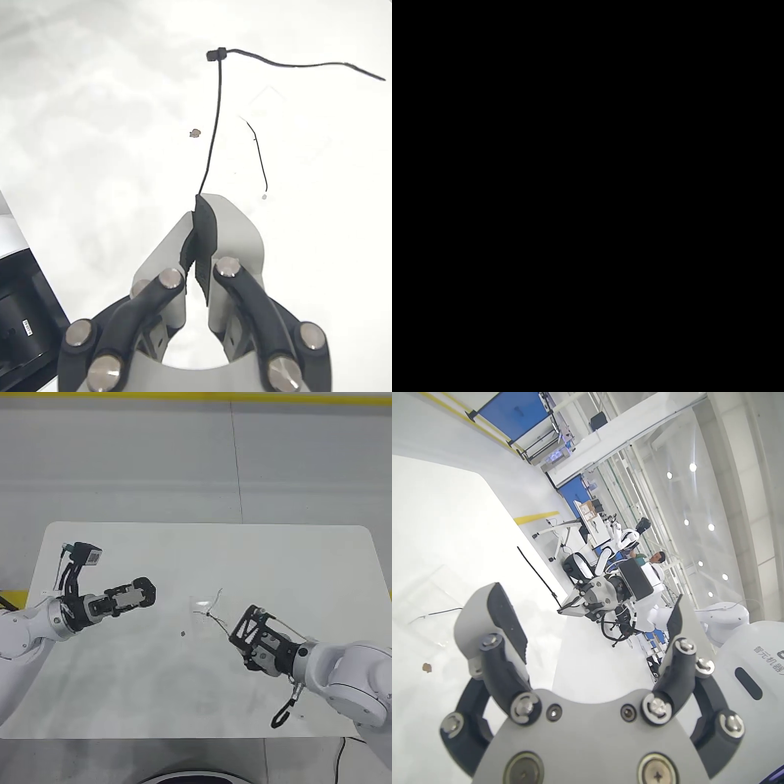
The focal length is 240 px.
Question: What depth would a depth sensor at the camera report for point column 184, row 135?
Answer: 0.303 m

Question: Could you estimate how far point column 274, row 192 is from the camera?
Answer: 0.287 m

Question: How far apart, point to point, are point column 339, row 326 and point column 330, row 28?
Answer: 0.390 m

Question: Is point column 168, row 161 less than 0.1 m out from the lens?
Answer: nope

Question: distance camera point column 206, row 124
Answer: 0.305 m

Question: Which is the more faraway one, point column 330, row 28 or point column 339, row 326?
Answer: point column 330, row 28

Question: How far away from the viewer does point column 155, row 138 sit?
Answer: 0.303 m

